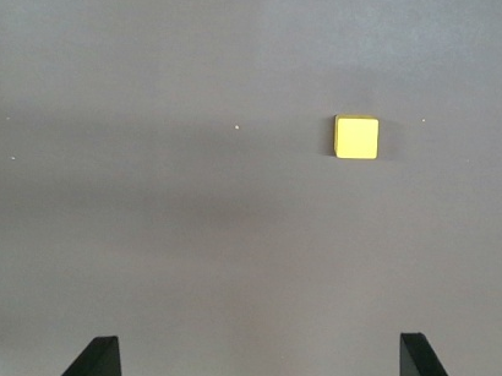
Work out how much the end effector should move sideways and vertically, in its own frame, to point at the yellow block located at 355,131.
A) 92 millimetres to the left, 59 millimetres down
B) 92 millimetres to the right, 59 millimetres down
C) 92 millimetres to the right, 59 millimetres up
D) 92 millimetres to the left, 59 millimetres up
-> C) 92 millimetres to the right, 59 millimetres up
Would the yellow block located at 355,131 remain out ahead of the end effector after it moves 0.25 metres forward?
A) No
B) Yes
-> B) Yes
